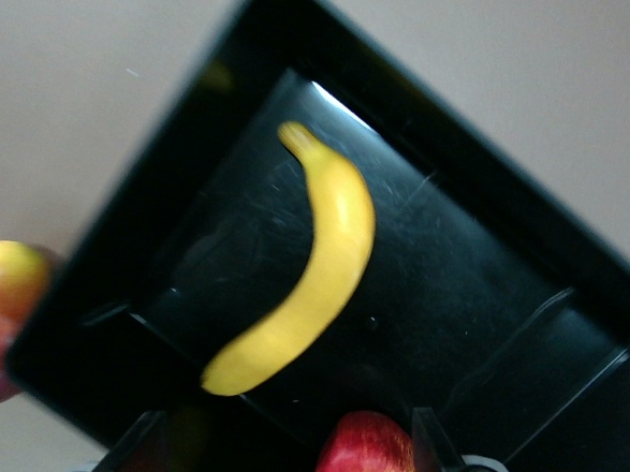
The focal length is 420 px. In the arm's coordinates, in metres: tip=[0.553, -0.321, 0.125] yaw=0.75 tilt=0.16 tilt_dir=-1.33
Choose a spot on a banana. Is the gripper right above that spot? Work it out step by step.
Banana: at (316, 268)
Going straight down, the gripper lands at: (314, 325)
Error right in the image ≈ 0.002 m
Error up in the image ≈ 0.037 m
Image right, in the arm's axes = (cos(yaw), sin(yaw)) = (cos(0.75), sin(0.75)) = (0.732, 0.682)
Image up, in the arm's axes = (-sin(yaw), cos(yaw)) = (-0.682, 0.732)
Move = error right × image right + error up × image up = 0.002 × (0.732, 0.682) + 0.037 × (-0.682, 0.732) = (-0.024, 0.028) m
New position = tip + move = (0.553, -0.321) + (-0.024, 0.028) = (0.529, -0.293) m
Distance to move = √((-0.024)² + 0.028²) = 0.037 m
Lined up (within 0.02 m)? 0.037 ≥ 0.02, so no
